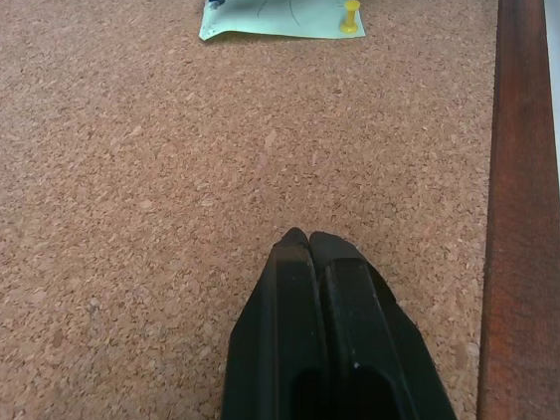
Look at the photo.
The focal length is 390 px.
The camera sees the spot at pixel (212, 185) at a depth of 12 cm.
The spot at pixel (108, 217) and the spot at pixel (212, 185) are 3 cm apart.
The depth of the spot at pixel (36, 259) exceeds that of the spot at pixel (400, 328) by 4 cm.
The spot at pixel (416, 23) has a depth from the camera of 17 cm.
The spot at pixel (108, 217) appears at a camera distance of 12 cm.
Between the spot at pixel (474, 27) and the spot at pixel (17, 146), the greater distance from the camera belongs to the spot at pixel (474, 27).
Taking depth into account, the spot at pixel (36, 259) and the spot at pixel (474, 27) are 19 cm apart.
